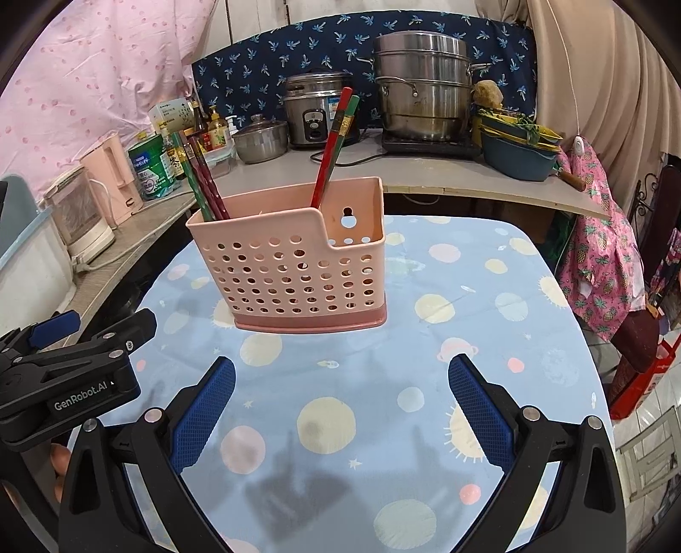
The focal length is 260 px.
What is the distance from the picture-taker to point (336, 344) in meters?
0.28

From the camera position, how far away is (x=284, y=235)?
0.21m

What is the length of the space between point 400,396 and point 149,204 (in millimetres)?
774

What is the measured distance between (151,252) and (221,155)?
0.36 metres

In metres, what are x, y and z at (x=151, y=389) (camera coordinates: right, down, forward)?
(-0.237, 0.129, 0.245)

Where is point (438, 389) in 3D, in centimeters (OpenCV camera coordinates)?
(9.0, 9.7, 22.3)

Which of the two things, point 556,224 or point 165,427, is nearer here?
point 165,427

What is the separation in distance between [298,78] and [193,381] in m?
0.82

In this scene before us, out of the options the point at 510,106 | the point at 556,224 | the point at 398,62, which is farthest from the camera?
the point at 510,106

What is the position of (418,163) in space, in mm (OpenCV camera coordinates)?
(193, -309, 599)

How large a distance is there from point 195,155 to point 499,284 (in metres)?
0.40

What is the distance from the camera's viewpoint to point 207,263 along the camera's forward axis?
0.25m

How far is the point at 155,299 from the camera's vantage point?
37.1 centimetres

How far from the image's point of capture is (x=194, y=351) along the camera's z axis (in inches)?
11.27

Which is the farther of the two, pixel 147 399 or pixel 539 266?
pixel 539 266

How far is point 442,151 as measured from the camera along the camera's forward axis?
0.61 meters

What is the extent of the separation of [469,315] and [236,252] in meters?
0.26

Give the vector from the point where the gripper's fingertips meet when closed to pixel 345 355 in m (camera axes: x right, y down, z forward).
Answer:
(0.002, 0.035, 0.136)

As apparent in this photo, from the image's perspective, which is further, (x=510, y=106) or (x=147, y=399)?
(x=510, y=106)

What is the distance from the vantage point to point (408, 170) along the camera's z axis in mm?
561

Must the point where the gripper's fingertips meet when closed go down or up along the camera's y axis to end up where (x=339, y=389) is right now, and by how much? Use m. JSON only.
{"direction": "down", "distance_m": 0.062}

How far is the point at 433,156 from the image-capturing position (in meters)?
0.64

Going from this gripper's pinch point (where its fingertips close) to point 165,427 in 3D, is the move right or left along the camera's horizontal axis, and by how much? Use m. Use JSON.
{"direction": "left", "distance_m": 0.057}

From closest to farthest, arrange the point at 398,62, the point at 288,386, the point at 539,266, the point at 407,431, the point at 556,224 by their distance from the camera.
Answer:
the point at 407,431
the point at 288,386
the point at 539,266
the point at 398,62
the point at 556,224

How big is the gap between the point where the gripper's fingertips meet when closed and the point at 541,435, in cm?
9.7

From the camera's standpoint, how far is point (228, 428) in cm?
21.3

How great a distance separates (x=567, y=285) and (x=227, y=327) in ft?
2.96
